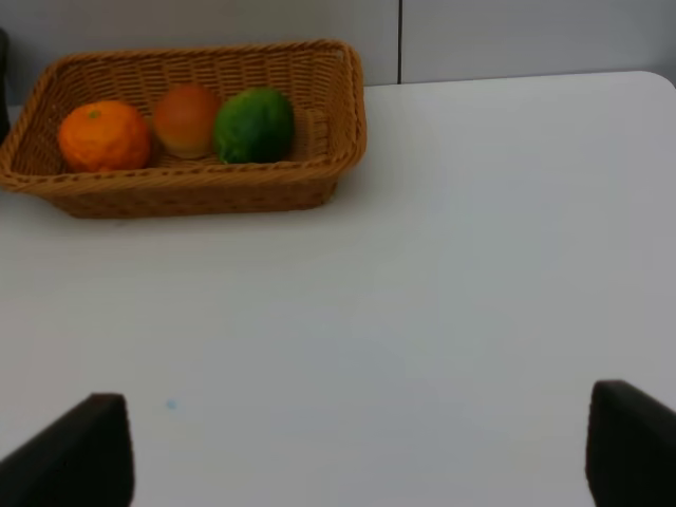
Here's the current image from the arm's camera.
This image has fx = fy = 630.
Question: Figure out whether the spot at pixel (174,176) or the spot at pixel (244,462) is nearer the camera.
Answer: spot at pixel (244,462)

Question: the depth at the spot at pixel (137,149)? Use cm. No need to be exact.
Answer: 55

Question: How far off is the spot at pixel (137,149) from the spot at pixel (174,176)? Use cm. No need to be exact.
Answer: 8

